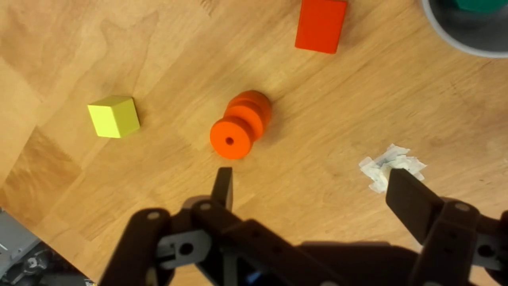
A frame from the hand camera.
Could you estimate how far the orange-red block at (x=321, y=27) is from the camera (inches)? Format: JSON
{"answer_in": 7.4}
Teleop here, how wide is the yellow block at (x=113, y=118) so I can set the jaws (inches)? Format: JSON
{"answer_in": 1.7}
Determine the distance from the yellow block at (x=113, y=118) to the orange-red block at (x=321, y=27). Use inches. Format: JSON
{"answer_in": 8.2}
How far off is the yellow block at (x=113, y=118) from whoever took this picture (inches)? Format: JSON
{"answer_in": 11.1}
